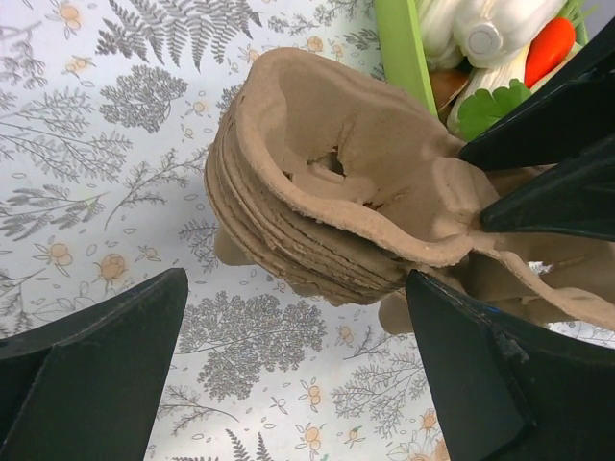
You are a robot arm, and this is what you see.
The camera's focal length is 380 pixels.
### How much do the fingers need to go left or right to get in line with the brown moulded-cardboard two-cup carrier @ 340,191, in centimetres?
Something like 2.1 centimetres right.

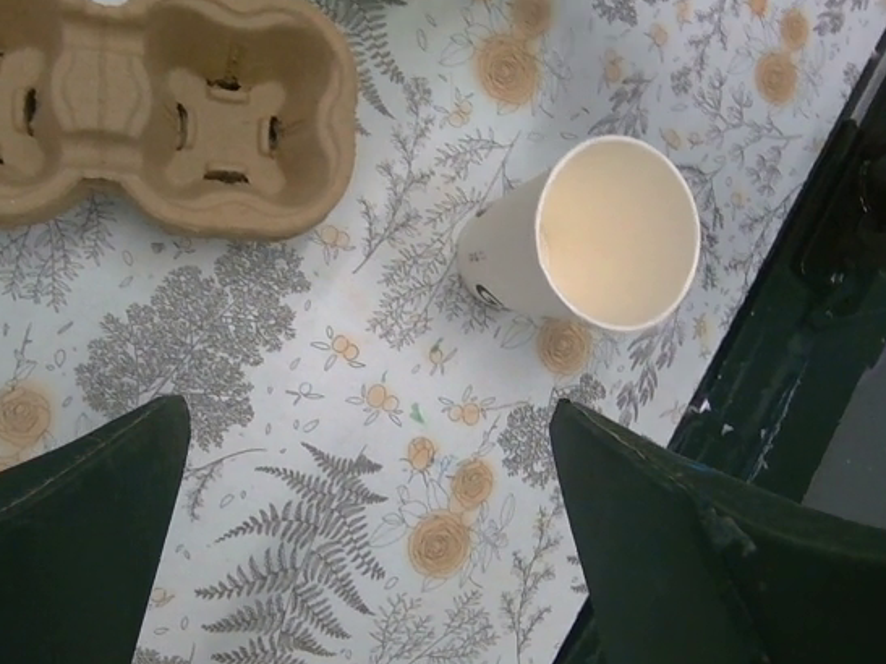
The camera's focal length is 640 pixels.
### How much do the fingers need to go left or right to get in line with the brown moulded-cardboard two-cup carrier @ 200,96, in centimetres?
Something like 8.5 centimetres left.

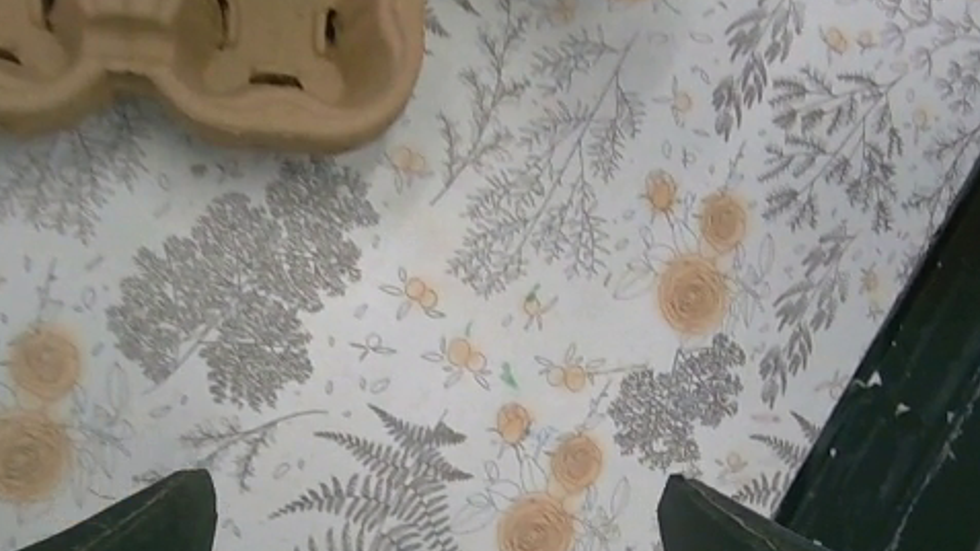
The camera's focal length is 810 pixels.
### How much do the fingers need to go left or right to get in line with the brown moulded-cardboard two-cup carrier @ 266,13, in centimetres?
Something like 7.4 centimetres left.

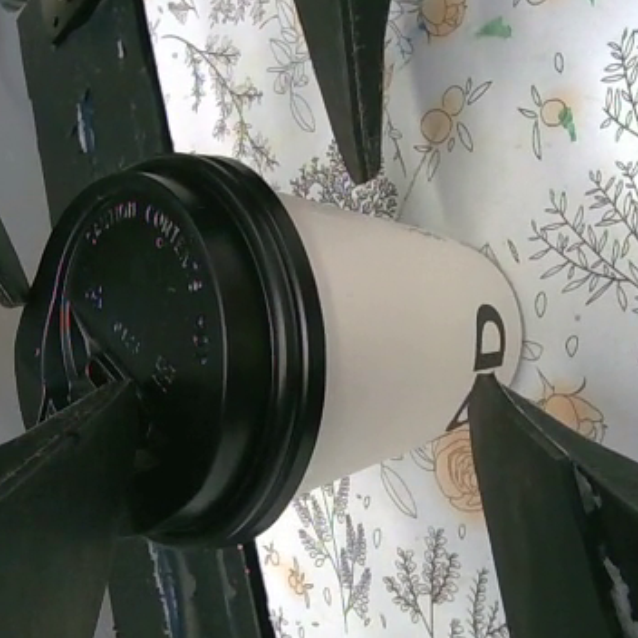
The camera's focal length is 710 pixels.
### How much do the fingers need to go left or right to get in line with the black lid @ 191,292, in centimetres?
Something like 2.1 centimetres left.

